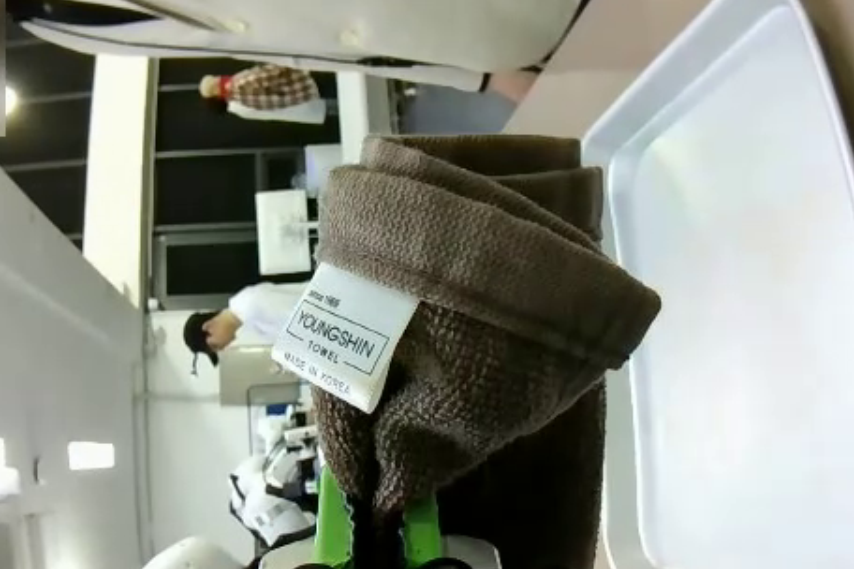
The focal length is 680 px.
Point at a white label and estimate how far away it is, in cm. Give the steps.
Pixel: (338, 341)
Endpoints: (320, 387), (363, 279)
Apparent span = √((363 − 320)² + (387 − 279)²) = 116 px
True span ≈ 2.0 cm
Distance = focal length × true span ÷ apparent span = 680 × 2.0 ÷ 116 = 11.7 cm
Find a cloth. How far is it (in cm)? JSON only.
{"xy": [478, 227], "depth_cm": 10.8}
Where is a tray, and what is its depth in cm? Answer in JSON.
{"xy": [753, 491], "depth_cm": 34.9}
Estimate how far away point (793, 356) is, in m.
0.317
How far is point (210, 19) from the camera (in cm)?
63.2
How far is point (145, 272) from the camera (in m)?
5.241
